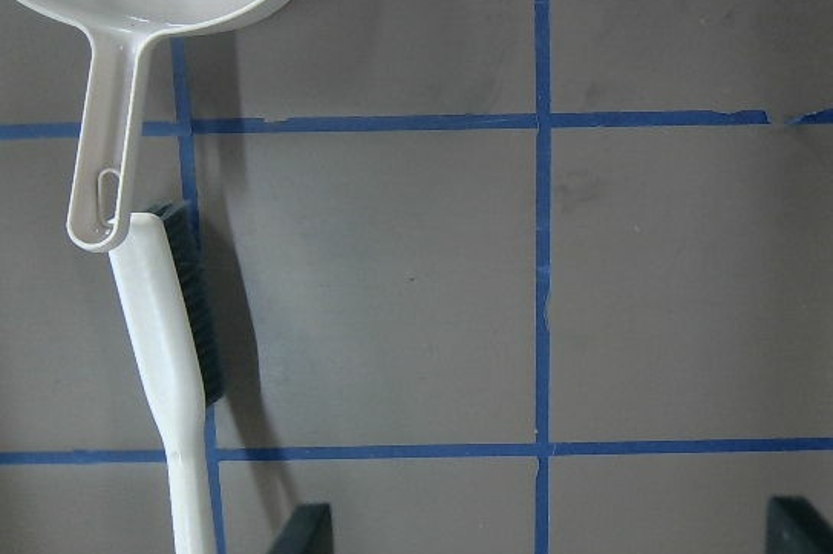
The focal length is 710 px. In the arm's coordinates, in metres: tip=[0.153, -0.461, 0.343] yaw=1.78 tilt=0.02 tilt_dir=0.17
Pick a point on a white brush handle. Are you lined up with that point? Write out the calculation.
White brush handle: at (147, 285)
Where the gripper would land: (512, 287)
Error right in the image ≈ -0.230 m
Error up in the image ≈ 0.014 m
Image right, in the arm's axes = (cos(yaw), sin(yaw)) = (cos(1.78), sin(1.78)) = (-0.208, 0.978)
Image up, in the arm's axes = (-sin(yaw), cos(yaw)) = (-0.978, -0.208)
Move = error right * image right + error up * image up = -0.230 * (-0.208, 0.978) + 0.014 * (-0.978, -0.208) = (0.034, -0.228) m
New position = tip + move = (0.153, -0.461) + (0.034, -0.228) = (0.187, -0.689) m
Distance to move = sqrt(0.034^2 + (-0.228)^2) = 0.231 m
Lined up (within 0.02 m)? 0.231 >= 0.02, so no
